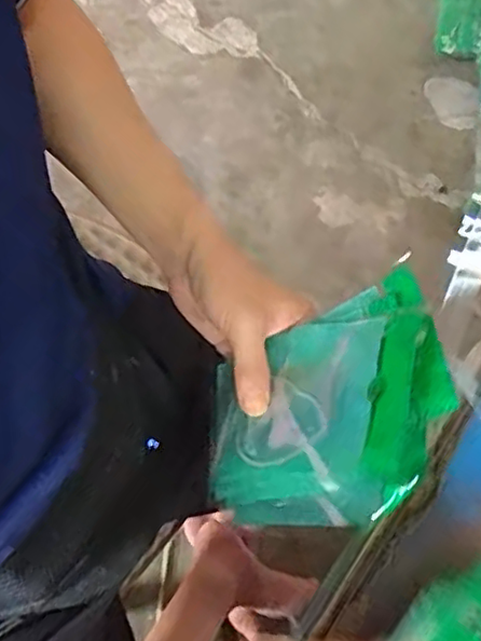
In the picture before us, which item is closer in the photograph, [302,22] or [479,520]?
[479,520]

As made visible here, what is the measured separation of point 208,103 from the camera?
1.354 meters

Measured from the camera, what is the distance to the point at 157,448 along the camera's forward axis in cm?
56.4

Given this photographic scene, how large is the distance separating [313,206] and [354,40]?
1.359 feet

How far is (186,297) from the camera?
17.89 inches

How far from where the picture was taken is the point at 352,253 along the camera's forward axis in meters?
1.221

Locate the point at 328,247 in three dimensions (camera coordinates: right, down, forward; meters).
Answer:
(0.166, -0.136, 1.232)

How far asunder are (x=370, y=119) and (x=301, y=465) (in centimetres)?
108.0

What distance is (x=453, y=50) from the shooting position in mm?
1307

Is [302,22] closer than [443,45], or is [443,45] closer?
[443,45]

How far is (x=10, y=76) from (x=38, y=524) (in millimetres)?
315

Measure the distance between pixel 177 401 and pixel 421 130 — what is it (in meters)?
0.935

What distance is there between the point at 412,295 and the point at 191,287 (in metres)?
0.146

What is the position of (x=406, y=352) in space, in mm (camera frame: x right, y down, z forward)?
(96, 19, 376)

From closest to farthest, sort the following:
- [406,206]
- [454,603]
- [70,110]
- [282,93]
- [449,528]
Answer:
[454,603] < [449,528] < [70,110] < [406,206] < [282,93]

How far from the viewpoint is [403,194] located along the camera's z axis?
1271 mm

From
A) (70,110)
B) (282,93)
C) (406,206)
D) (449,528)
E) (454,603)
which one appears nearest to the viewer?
(454,603)

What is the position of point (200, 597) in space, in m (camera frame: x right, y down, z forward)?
(-0.053, 0.365, 0.857)

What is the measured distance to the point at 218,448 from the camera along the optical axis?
1.400ft

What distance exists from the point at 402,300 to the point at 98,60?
26.5 cm

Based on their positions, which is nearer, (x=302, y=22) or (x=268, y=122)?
(x=268, y=122)

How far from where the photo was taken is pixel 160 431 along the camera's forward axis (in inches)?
22.41

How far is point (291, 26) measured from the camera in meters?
1.459
